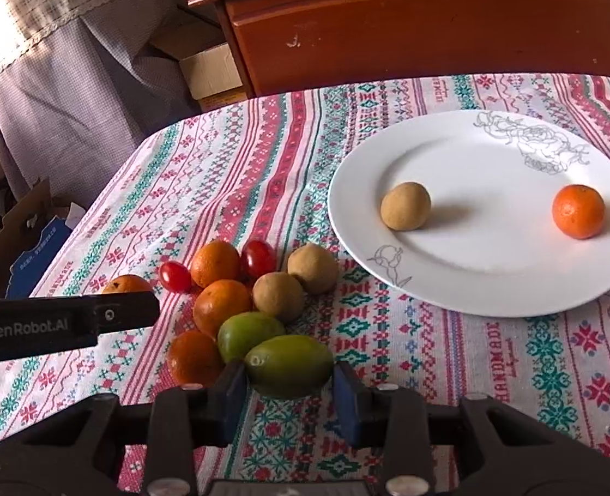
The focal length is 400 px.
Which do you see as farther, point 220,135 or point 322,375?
point 220,135

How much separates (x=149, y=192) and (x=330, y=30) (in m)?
0.242

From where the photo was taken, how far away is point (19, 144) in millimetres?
537

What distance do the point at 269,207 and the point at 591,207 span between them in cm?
21.4

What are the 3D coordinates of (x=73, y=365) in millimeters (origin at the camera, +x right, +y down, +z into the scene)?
(-150, 75, 225)

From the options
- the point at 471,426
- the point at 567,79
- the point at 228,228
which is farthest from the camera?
the point at 567,79

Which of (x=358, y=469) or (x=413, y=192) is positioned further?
(x=413, y=192)

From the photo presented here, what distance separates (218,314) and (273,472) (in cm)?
8.4

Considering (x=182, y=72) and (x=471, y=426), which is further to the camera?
(x=182, y=72)

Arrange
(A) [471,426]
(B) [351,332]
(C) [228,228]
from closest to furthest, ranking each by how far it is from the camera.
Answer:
(A) [471,426] → (B) [351,332] → (C) [228,228]

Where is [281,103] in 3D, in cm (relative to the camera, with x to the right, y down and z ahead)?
(-2.3, -14.8, 39.9)

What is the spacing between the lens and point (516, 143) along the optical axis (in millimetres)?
275

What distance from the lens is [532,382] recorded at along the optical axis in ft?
0.498

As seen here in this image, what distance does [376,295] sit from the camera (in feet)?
0.696

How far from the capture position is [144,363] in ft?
0.704

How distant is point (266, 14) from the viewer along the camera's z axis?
1.212 feet

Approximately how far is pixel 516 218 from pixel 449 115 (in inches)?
4.94

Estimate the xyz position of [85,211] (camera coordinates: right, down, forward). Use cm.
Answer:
(-37.2, -6.8, 62.0)

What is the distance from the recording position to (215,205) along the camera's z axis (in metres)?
0.309

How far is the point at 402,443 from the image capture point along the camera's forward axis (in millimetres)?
69

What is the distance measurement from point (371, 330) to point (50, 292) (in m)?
0.260

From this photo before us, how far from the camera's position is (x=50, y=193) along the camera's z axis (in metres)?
0.591

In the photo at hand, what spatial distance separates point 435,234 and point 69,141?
22.69 inches
